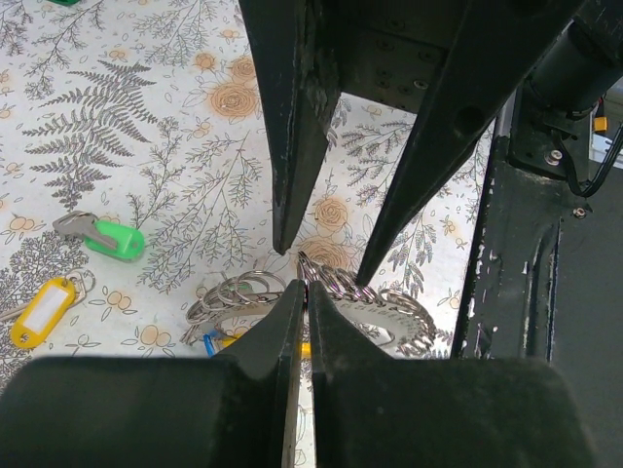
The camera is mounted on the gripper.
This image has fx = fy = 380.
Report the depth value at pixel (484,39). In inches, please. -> About 3.4 in.
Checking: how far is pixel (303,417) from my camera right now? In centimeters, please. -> The camera is 23.7 cm from pixel (303,417).
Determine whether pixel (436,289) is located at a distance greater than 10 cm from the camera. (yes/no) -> Yes
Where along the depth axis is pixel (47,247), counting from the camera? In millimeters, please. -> About 266 mm from the camera.
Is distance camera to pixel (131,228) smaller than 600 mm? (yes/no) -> Yes
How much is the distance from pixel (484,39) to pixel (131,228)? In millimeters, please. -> About 249 mm.
